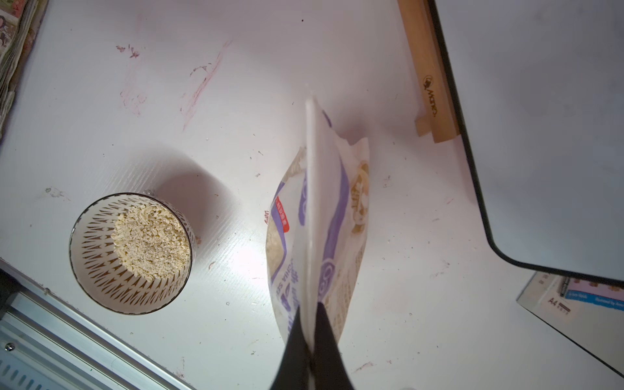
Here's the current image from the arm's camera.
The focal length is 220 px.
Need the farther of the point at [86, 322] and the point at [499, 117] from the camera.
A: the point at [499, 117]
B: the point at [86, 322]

B

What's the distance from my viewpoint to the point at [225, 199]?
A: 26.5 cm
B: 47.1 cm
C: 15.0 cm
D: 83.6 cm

A

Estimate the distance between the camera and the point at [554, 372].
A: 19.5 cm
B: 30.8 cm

B

